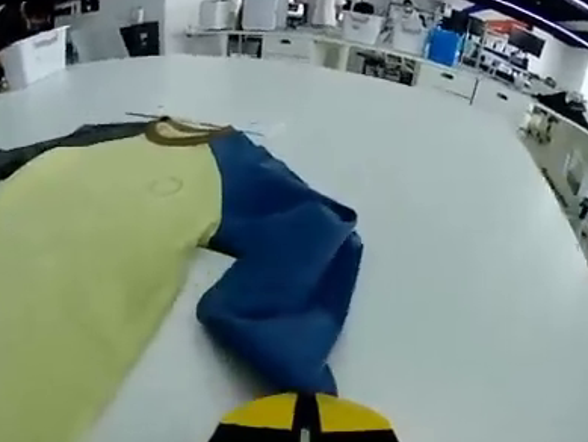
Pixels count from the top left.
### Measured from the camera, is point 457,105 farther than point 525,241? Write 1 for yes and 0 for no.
1

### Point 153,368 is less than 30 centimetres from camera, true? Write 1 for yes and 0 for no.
1

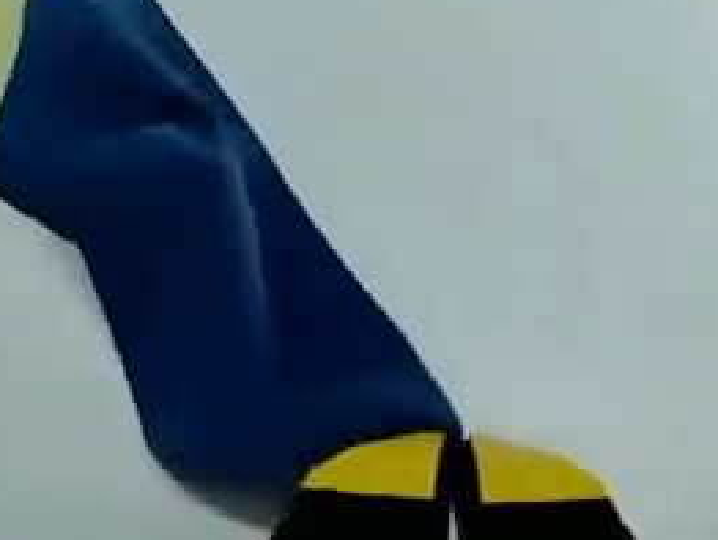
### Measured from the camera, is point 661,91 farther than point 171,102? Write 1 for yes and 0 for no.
1

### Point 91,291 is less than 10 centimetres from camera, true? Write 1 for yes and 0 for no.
0

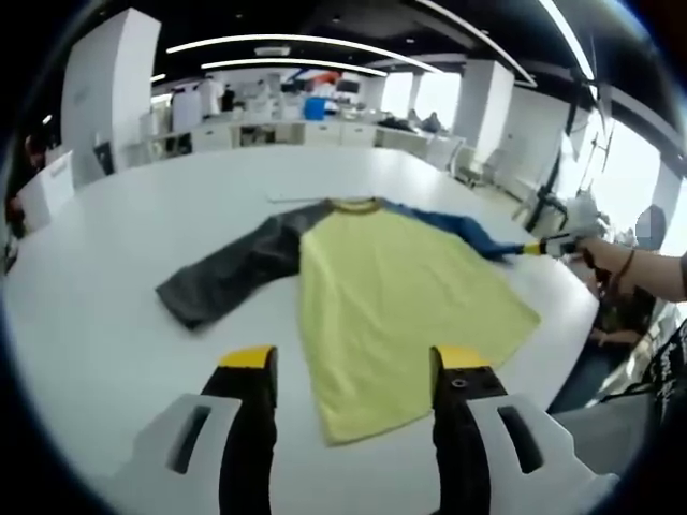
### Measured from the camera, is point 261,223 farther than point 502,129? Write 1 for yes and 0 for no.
0

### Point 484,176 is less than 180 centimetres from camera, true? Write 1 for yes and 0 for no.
0

